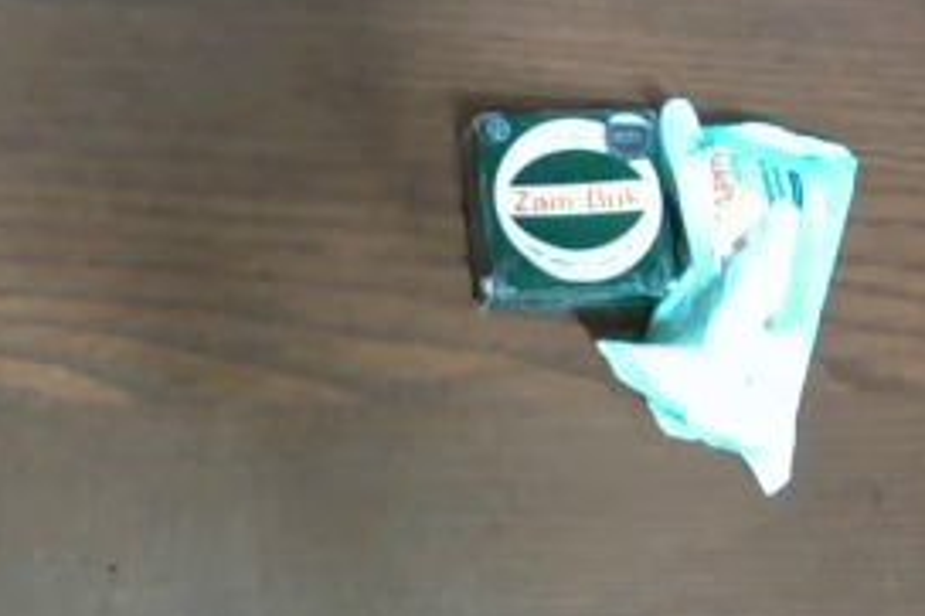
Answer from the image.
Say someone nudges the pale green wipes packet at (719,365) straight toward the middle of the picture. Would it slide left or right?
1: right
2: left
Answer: 2: left
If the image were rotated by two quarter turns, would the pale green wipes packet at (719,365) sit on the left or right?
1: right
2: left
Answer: 2: left
